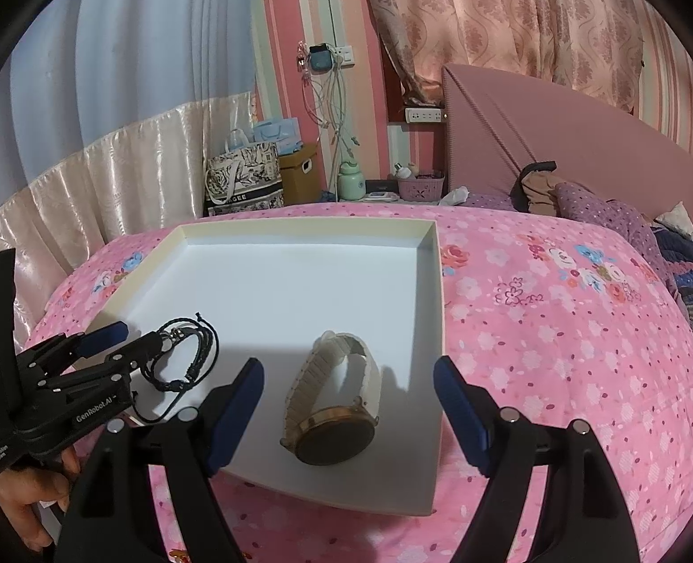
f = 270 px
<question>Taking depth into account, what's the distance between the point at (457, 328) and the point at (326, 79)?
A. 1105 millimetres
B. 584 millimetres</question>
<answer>A. 1105 millimetres</answer>
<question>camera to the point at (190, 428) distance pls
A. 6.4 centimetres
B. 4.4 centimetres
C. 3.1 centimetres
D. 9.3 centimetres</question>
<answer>A. 6.4 centimetres</answer>
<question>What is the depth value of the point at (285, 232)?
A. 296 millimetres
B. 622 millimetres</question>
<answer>A. 296 millimetres</answer>
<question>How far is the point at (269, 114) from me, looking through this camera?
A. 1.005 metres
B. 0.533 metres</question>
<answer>A. 1.005 metres</answer>
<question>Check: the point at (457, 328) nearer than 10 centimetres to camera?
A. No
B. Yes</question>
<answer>A. No</answer>
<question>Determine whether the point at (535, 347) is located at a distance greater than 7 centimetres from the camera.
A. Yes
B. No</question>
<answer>A. Yes</answer>
